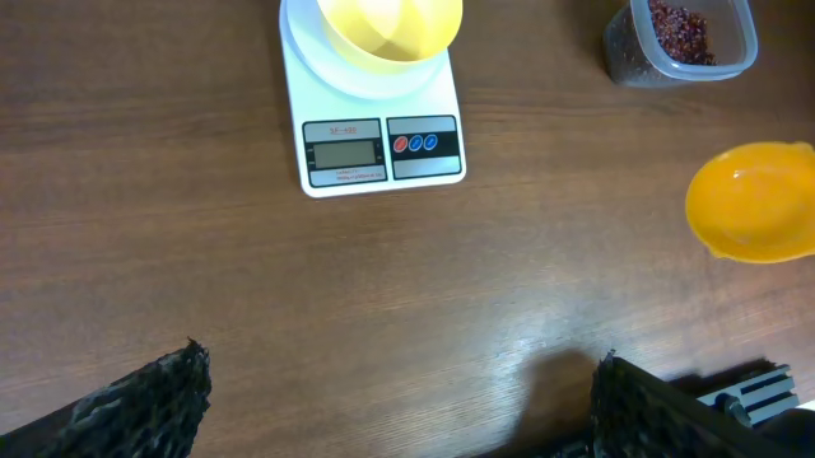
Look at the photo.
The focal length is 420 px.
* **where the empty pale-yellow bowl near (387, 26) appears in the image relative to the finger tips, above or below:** Above
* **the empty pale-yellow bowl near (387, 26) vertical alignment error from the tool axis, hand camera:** 0.074 m up
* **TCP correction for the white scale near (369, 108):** 0.034 m to the left, 0.008 m up
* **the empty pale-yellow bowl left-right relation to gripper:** Left
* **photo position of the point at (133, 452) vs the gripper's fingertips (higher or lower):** Lower
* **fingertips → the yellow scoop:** 0.240 m
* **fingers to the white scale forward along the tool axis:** 0.301 m
